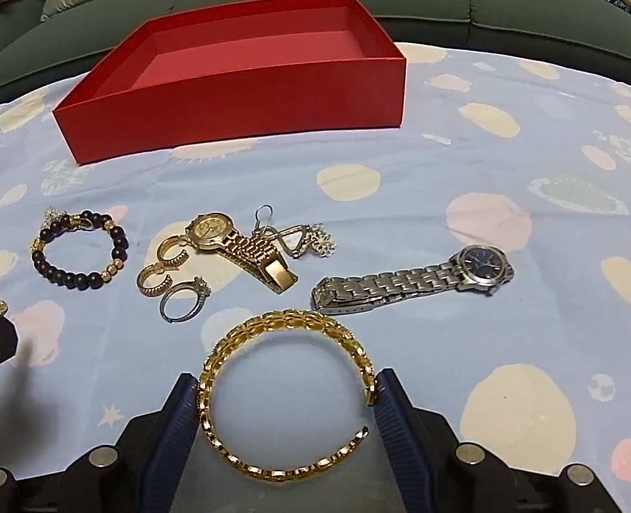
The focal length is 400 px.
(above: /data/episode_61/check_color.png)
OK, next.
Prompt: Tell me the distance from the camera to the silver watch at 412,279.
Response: Depth: 6.6 inches.

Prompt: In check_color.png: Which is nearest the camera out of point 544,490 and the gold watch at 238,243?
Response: point 544,490

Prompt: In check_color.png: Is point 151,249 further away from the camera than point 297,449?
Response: Yes

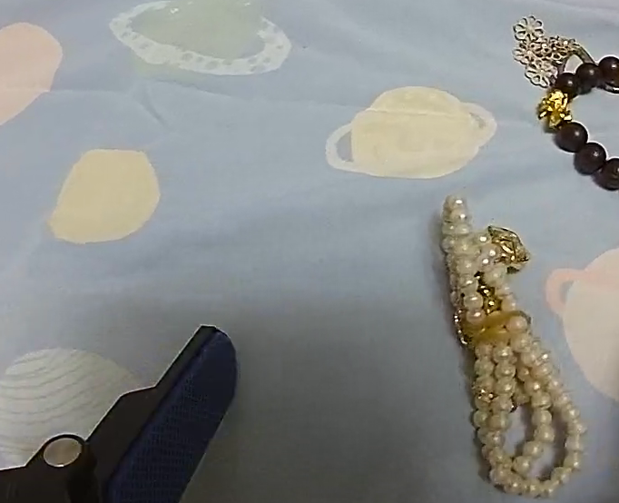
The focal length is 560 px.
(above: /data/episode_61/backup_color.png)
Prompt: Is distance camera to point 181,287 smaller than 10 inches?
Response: Yes

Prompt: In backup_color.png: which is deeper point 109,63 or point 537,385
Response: Probably point 109,63.

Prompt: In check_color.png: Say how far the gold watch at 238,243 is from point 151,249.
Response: roughly 1.9 inches

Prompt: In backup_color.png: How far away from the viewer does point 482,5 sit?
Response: The depth is 6.6 inches.

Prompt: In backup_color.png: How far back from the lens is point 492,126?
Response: I'd estimate 5.8 inches.

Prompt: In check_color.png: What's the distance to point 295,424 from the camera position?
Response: The camera is 5.1 inches from point 295,424.

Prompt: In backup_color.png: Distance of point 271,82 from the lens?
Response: Point 271,82 sits about 6.4 inches away.

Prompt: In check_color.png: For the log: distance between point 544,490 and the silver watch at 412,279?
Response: It comes to 4.4 inches.

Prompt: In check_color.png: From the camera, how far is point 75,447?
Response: I'd estimate 4.7 inches.

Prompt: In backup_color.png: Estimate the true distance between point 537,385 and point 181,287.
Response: approx 3.4 inches

